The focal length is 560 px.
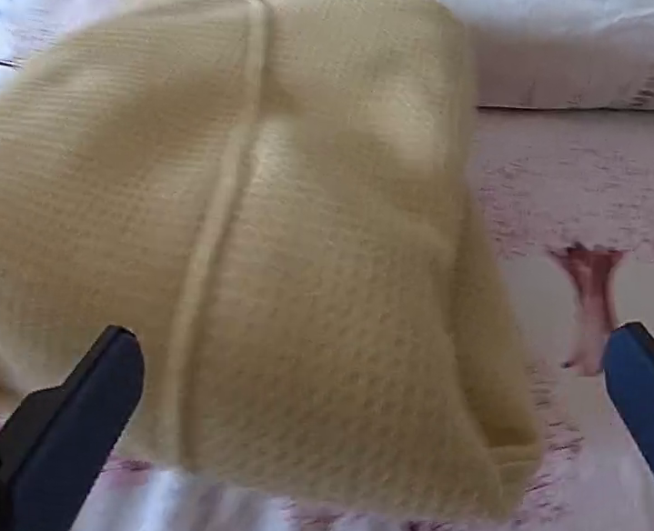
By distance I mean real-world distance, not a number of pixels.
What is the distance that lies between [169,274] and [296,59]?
5.63 inches

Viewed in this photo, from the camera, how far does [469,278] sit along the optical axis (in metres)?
0.200

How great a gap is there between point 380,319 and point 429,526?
0.315 feet

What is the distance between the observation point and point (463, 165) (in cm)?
22.1

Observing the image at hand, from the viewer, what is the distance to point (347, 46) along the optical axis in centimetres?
25.9

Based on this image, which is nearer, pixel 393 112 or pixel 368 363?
pixel 368 363

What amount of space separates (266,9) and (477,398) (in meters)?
0.228

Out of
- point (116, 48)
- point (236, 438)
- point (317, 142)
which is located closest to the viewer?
point (236, 438)

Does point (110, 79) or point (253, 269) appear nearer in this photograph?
point (253, 269)

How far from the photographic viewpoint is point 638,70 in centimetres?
36.6

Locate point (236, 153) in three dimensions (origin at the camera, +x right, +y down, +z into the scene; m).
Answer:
(-0.034, -0.041, 0.203)

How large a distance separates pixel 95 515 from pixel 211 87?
192 millimetres

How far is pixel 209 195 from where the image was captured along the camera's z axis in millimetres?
183

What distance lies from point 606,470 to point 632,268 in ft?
0.440

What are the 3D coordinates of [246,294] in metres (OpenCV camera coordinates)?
(-0.023, 0.008, 0.158)

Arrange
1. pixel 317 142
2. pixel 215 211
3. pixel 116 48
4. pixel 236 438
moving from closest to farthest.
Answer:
pixel 236 438 → pixel 215 211 → pixel 317 142 → pixel 116 48

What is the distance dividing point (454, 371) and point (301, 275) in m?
0.052

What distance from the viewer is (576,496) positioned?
0.631 ft

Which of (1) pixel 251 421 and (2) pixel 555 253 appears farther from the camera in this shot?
(2) pixel 555 253

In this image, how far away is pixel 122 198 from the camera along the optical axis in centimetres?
17.9

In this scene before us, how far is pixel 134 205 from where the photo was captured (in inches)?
6.94

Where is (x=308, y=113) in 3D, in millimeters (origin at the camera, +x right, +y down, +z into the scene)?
(-8, -65, 234)

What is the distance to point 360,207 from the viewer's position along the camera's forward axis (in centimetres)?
18.0
